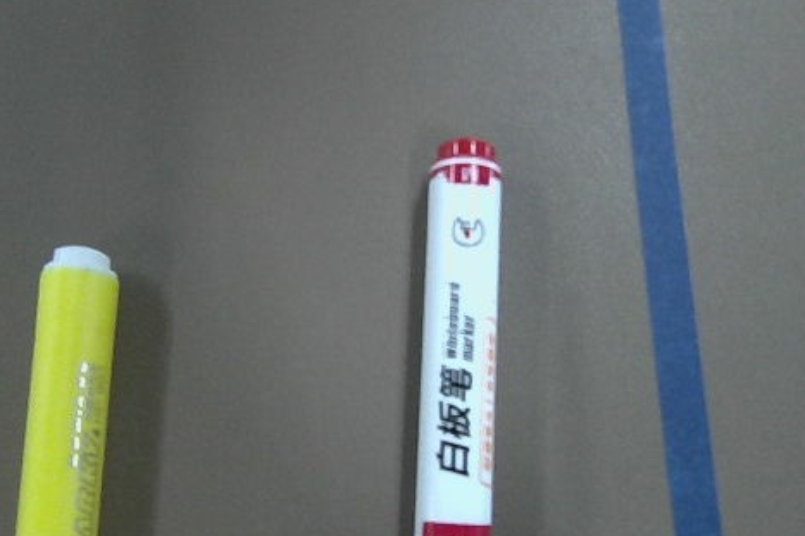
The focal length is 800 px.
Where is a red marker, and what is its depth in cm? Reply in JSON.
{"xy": [457, 445], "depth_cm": 15.7}
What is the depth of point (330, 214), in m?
0.181
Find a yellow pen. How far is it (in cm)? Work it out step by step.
Position in the image: (66, 497)
Edges: (19, 489), (102, 496)
Size in the image = √((102 - 19)² + (496 - 489)²) = 83 px
Real size ≈ 1.5 cm
Depth = focal length × real size / size in the image = 800 × 1.5 / 83 = 14.5 cm
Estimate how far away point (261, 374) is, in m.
0.173
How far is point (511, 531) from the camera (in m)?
0.168
